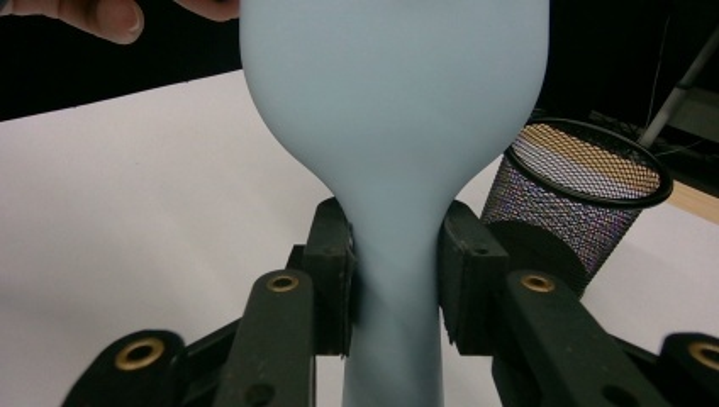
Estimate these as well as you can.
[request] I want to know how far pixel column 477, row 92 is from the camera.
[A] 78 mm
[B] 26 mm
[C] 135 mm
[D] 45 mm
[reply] A
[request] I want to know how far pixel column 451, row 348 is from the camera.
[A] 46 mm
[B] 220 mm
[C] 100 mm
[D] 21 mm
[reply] B
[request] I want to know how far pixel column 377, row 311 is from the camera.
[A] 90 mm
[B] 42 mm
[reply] A
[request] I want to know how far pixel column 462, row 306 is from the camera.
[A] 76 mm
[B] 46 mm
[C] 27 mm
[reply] A
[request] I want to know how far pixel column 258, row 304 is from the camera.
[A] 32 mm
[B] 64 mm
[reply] B
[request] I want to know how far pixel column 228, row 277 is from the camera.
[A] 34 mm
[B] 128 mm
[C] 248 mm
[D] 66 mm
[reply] C
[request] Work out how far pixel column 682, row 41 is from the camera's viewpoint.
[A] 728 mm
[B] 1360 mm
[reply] B
